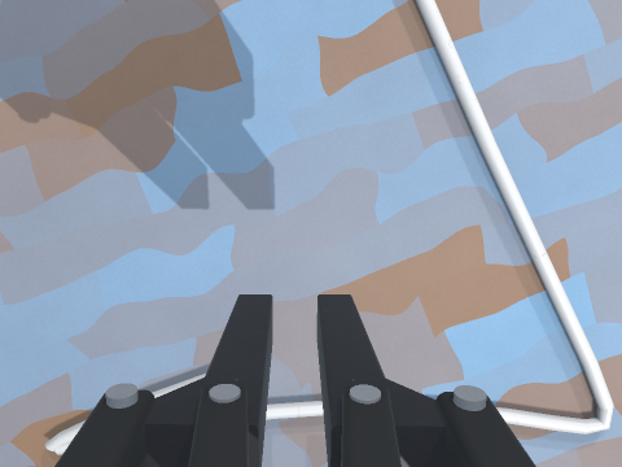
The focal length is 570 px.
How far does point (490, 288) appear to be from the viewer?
0.177m

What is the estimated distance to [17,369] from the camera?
0.588ft

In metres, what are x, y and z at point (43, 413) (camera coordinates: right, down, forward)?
(-0.087, 0.058, 0.182)

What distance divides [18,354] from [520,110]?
170mm

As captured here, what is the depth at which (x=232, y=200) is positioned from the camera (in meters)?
0.170

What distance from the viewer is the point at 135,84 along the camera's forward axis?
6.39 inches

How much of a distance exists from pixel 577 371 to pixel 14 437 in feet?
0.597

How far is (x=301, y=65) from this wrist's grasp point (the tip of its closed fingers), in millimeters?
73

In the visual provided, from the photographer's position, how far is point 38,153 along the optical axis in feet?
0.543

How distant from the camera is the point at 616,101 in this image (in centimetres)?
16.6

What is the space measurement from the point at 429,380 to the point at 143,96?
123 millimetres

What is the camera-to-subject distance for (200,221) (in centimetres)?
17.1

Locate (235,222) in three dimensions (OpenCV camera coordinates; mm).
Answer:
(-23, -3, 171)

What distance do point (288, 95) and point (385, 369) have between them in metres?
0.089

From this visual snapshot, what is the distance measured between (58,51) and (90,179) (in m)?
0.037

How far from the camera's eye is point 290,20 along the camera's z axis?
16.0cm

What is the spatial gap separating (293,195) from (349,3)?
0.183ft

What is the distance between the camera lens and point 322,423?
0.185m

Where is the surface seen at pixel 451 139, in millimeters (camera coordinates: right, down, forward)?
(40, -27, 167)
